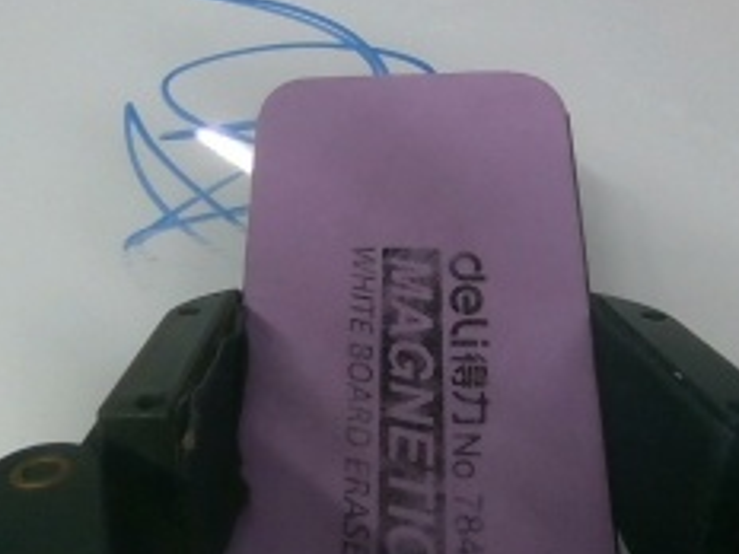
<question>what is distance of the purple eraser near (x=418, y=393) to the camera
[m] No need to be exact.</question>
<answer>That's 0.08 m.</answer>
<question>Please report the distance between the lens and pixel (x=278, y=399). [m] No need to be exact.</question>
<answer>About 0.08 m from the camera.</answer>
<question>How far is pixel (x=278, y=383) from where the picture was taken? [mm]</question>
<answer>Depth: 85 mm.</answer>
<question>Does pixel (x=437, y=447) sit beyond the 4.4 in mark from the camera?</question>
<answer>No.</answer>
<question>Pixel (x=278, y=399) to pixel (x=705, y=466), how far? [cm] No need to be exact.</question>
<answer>Roughly 5 cm.</answer>
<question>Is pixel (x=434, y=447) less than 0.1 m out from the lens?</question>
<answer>Yes.</answer>
